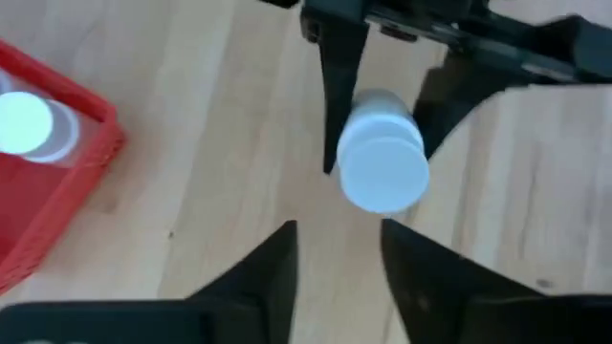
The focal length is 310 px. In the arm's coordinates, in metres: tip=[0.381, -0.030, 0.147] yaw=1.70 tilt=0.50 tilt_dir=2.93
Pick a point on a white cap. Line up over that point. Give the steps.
White cap: at (383, 165)
Spot straight below the gripper: (290, 220)
Error right in the image ≈ 0.020 m
Error up in the image ≈ 0.024 m
Image right, in the arm's axes = (cos(yaw), sin(yaw)) = (cos(1.70), sin(1.70)) = (-0.129, 0.992)
Image up, in the arm's axes = (-sin(yaw), cos(yaw)) = (-0.992, -0.129)
Move = error right * image right + error up * image up = 0.020 * (-0.129, 0.992) + 0.024 * (-0.992, -0.129) = (-0.026, 0.017) m
Goal = tip + move = (0.381, -0.030) + (-0.026, 0.017) = (0.355, -0.013) m
Length of the move = sqrt((-0.026)^2 + 0.017^2) = 0.031 m
Lined up to begin with (within 0.02 m)? 0.031 >= 0.02, so no
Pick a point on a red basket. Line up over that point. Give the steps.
Red basket: at (29, 177)
Spot straight below the gripper: (290, 220)
Error right in the image ≈ -0.196 m
Error up in the image ≈ 0.034 m
Image right, in the arm's axes = (cos(yaw), sin(yaw)) = (cos(1.70), sin(1.70)) = (-0.129, 0.992)
Image up, in the arm's axes = (-sin(yaw), cos(yaw)) = (-0.992, -0.129)
Move = error right * image right + error up * image up = -0.196 * (-0.129, 0.992) + 0.034 * (-0.992, -0.129) = (-0.008, -0.199) m
Goal = tip + move = (0.381, -0.030) + (-0.008, -0.199) = (0.373, -0.229) m
Length of the move = sqrt((-0.008)^2 + (-0.199)^2) = 0.199 m
Lined up to begin with (within 0.02 m)? 0.199 >= 0.02, so no
